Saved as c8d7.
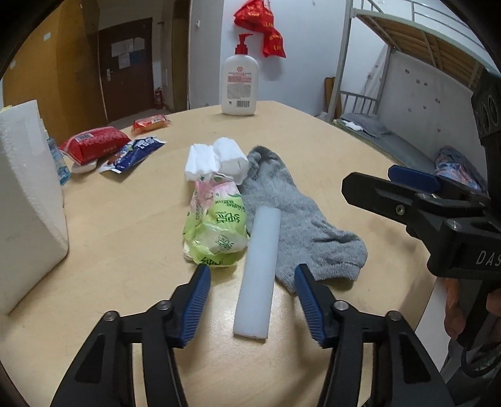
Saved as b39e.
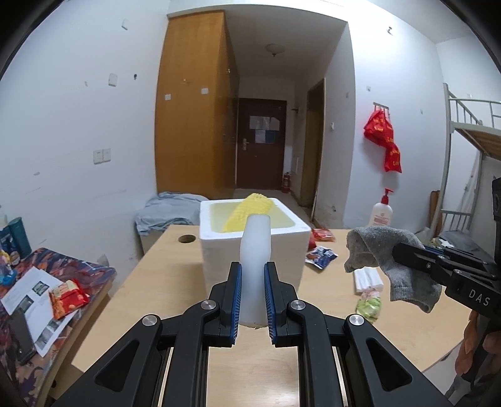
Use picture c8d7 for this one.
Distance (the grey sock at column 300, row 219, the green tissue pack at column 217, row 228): 83 mm
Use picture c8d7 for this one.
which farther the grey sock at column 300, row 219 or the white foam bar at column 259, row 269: the grey sock
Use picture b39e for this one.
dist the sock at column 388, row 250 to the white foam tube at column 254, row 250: 121 mm
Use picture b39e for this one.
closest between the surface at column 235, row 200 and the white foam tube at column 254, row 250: the white foam tube at column 254, row 250
